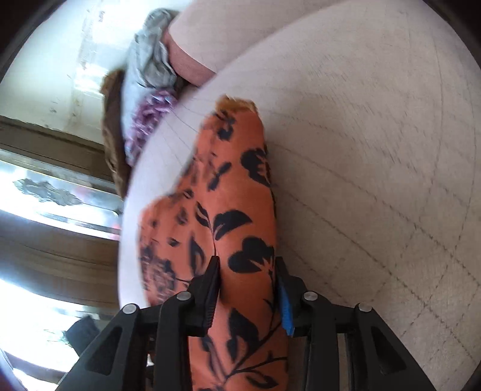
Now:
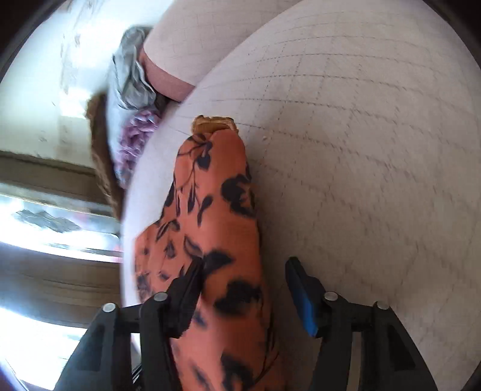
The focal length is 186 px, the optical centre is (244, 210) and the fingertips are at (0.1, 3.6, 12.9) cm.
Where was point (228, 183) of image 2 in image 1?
[246, 154]
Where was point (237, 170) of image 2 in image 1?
[256, 144]
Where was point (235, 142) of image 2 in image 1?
[255, 122]
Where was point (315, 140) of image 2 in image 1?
[330, 129]
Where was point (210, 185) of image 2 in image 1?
[229, 154]
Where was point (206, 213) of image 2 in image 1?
[223, 178]
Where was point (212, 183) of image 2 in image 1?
[231, 152]
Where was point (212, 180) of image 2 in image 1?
[231, 149]
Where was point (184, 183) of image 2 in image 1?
[204, 153]
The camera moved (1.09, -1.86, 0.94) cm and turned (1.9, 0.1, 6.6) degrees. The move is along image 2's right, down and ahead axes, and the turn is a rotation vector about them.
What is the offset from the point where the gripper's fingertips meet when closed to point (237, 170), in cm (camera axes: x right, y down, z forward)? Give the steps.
Same point in image 1: (256, 144)
Lens distortion: too large to triangulate
Depth by eye ≈ 12.6 cm
Right of the camera = (x - centre x) × depth / focal length = (237 - 244) × 12.6 / 186 = -0.5 cm
Down from the camera = (y - centre y) × depth / focal length = (170 - 210) × 12.6 / 186 = -2.7 cm
From the fingertips = (right, down, depth) - fingertips = (-0.5, -2.7, 12.6) - (0.1, 3.6, 12.9) = (-0.6, -6.3, -0.3) cm
Between the fingers? no
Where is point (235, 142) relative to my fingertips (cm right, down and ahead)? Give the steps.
Same point in image 1: (255, 122)
Lens distortion: too large to triangulate
Depth by eye ≈ 13.6 cm
Right of the camera ≈ -0.7 cm
Down from the camera ≈ -5.2 cm
From the fingertips = (right, down, depth) - fingertips = (-0.7, -5.2, 13.6) - (0.1, 3.6, 12.9) = (-0.8, -8.8, 0.7) cm
Between the fingers? no
